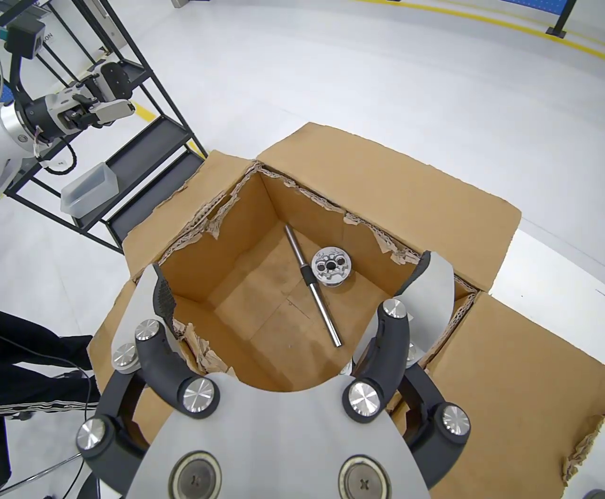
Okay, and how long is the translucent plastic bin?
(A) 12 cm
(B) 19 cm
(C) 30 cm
(C) 30 cm
